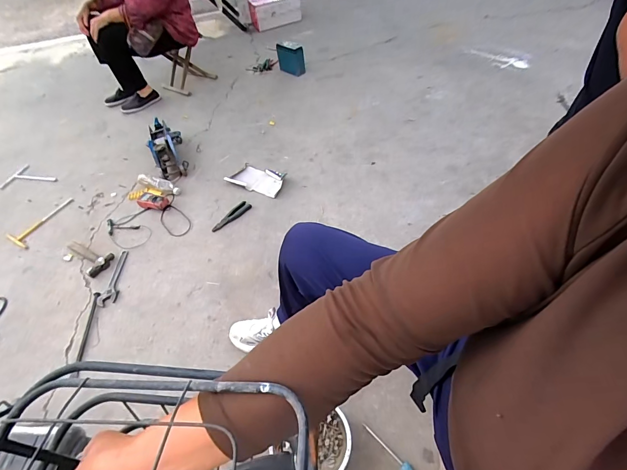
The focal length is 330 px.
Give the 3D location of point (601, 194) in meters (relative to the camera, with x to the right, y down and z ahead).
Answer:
(0.136, -0.019, 0.154)

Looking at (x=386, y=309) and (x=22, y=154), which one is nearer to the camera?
(x=386, y=309)

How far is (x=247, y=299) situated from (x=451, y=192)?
0.866m

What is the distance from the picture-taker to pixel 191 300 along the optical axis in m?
1.083

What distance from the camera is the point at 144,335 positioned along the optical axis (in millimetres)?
1019

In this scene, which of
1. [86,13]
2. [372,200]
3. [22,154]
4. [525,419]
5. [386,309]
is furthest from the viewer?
[22,154]

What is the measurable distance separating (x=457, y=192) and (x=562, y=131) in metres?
1.153

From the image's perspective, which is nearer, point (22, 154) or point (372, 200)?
point (372, 200)

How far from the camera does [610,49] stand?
2.027 ft

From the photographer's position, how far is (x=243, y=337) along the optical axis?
0.925m

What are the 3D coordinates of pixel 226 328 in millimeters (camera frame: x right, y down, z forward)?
(-271, 293, 1017)

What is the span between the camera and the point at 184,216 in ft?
4.290

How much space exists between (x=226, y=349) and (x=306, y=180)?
745 millimetres

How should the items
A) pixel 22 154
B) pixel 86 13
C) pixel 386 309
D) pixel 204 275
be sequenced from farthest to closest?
pixel 22 154 → pixel 86 13 → pixel 204 275 → pixel 386 309

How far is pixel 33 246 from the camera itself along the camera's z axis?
126.6 centimetres

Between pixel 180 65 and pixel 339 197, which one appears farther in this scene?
pixel 180 65

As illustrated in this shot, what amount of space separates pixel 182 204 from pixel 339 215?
65.9 centimetres

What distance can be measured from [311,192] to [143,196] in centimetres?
69.8

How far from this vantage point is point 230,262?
115.4 cm

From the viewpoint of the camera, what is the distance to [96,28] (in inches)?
55.44

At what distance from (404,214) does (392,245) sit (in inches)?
5.88

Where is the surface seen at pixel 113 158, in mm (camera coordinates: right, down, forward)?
(-946, -364, 1542)

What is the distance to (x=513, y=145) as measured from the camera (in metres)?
1.455
